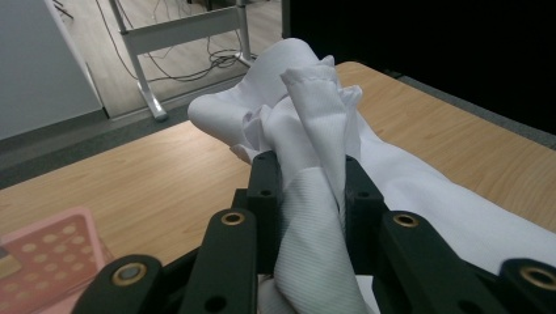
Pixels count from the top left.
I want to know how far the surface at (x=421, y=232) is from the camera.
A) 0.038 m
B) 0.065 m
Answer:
B)
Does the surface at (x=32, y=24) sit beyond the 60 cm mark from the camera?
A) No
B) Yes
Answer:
B)
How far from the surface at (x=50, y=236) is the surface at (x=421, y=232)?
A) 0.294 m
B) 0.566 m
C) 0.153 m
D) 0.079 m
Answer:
A)
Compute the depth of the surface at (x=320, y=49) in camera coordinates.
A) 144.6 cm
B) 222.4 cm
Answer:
A)
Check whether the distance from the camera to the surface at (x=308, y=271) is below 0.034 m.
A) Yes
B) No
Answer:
B)
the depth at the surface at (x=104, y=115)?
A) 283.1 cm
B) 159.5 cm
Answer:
B)
